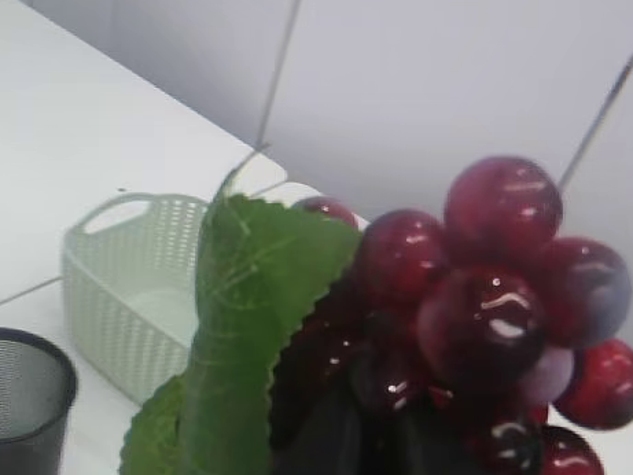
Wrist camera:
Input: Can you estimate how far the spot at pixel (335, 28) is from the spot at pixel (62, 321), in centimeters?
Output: about 47.9 cm
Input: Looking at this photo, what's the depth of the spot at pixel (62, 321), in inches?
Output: about 21.4 in
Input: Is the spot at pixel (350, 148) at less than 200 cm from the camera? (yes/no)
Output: yes
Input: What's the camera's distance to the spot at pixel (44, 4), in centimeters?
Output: about 111.0 cm
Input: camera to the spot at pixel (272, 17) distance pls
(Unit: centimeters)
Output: about 86.3 cm
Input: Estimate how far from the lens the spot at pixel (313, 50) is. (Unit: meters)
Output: about 0.849 m
